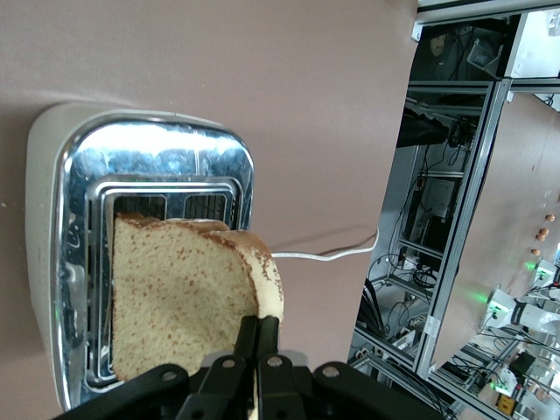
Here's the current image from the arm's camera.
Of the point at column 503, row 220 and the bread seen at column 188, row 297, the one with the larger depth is the point at column 503, row 220.
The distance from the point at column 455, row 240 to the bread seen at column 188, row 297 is 43.5 inches.
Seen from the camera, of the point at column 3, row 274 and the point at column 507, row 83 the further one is the point at column 507, row 83.
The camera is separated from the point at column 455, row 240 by 43.3 inches.
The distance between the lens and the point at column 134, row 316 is 8.5 inches.
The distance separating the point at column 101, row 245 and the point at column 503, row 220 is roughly 56.1 inches.
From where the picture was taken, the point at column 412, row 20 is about 26.9 inches away.
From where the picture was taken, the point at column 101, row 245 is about 8.9 inches away.
